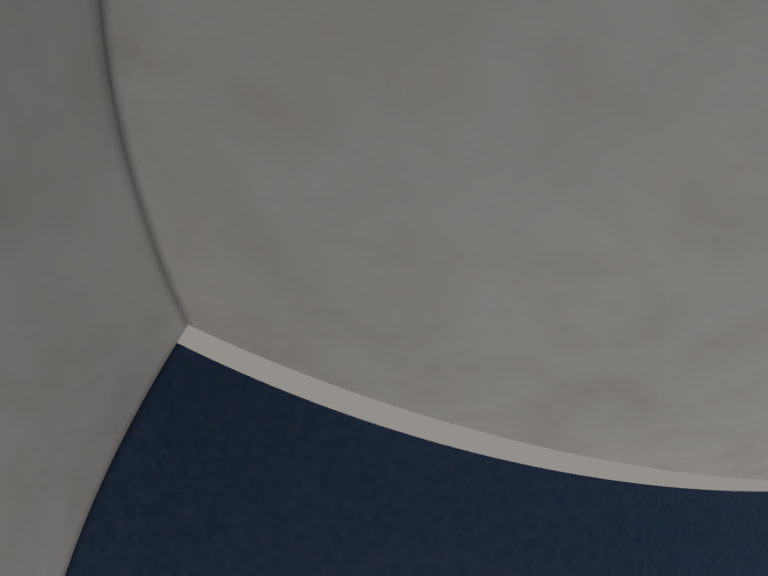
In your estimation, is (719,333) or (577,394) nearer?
(719,333)

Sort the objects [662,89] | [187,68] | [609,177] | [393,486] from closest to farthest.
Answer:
1. [662,89]
2. [609,177]
3. [187,68]
4. [393,486]

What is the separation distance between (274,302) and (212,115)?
23.60 inches

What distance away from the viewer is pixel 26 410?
22.11 inches

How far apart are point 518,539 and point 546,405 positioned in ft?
2.01

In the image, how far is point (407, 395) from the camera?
4.278 feet

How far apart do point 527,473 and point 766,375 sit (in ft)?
3.45

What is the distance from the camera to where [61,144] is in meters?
0.52

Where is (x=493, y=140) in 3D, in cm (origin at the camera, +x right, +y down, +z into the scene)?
(17.6, -23.7, 52.5)

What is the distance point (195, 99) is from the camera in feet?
1.93

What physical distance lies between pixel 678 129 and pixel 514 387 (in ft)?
2.90

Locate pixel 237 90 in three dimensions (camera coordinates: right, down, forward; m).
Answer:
(-0.273, -0.368, 0.561)

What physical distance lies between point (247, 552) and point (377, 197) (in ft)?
3.99

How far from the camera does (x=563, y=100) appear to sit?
1.437 ft

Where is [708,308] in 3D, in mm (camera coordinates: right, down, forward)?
(772, 49, 607)

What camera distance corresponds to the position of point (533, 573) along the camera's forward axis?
1.04m

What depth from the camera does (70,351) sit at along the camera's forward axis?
28.58 inches

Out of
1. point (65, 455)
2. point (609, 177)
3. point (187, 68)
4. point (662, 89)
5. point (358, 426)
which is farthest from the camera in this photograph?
point (358, 426)

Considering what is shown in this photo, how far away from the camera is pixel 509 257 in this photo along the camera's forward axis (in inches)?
27.39

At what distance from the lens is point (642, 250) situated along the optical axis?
0.58m

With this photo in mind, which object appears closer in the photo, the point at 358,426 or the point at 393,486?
the point at 393,486

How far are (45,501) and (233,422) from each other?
79.3 centimetres

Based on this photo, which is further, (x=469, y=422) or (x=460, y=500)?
(x=469, y=422)
